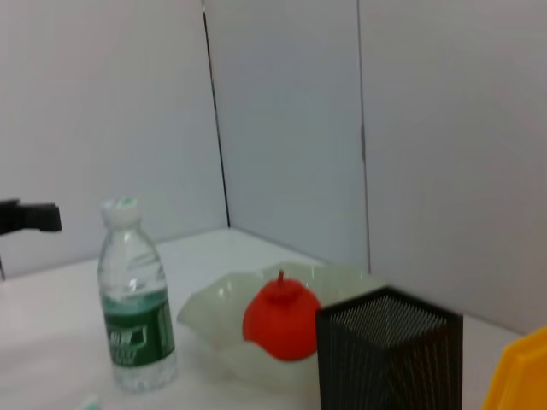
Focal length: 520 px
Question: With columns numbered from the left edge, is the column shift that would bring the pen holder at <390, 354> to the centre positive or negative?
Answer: negative

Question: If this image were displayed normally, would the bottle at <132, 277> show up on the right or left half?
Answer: left

